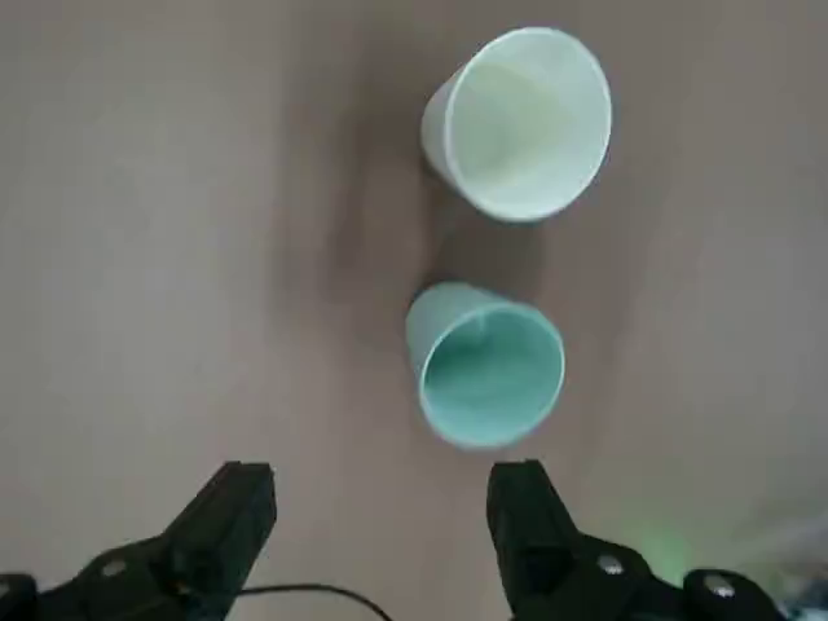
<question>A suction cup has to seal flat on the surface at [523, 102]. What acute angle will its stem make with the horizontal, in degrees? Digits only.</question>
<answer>2</answer>
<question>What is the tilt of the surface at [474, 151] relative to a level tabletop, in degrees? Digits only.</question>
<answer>4</answer>
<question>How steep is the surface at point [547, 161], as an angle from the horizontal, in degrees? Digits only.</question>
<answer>86</answer>
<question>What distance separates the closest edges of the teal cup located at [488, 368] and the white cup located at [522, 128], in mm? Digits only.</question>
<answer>37</answer>
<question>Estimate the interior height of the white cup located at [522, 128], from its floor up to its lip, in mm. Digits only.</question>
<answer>84</answer>
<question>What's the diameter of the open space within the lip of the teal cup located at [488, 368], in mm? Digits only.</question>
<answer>70</answer>
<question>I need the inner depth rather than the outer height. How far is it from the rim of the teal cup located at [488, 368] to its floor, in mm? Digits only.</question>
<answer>82</answer>
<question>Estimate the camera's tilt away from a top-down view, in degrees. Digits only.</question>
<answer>23</answer>
